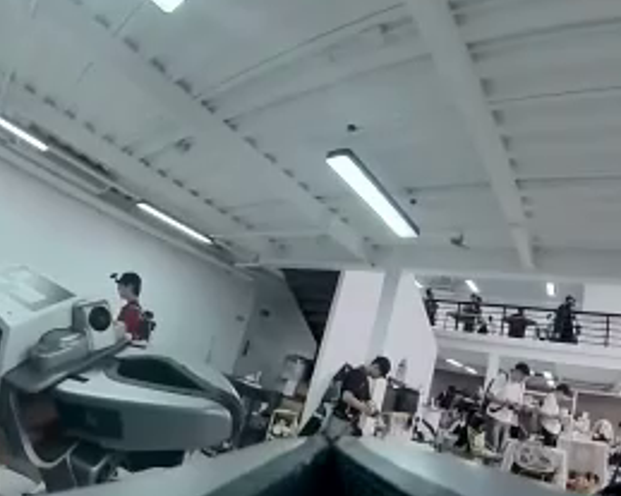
Q1. Report the point-to-point distance between the spot at pixel (216, 319) and the spot at pixel (276, 166). In m, please.
A1. About 3.45 meters

Q2. the depth at the spot at pixel (521, 207), in m?
A2. About 2.41 meters

Q3. distance from camera to the spot at pixel (276, 166), in m?
A3. About 3.16 meters

Q4. What distance separates the spot at pixel (73, 128) from the camera, in m?
A4. About 3.36 meters

Q5. Roughly how much farther back than the spot at pixel (243, 37) is the spot at pixel (216, 319), in m?
A5. About 3.91 meters

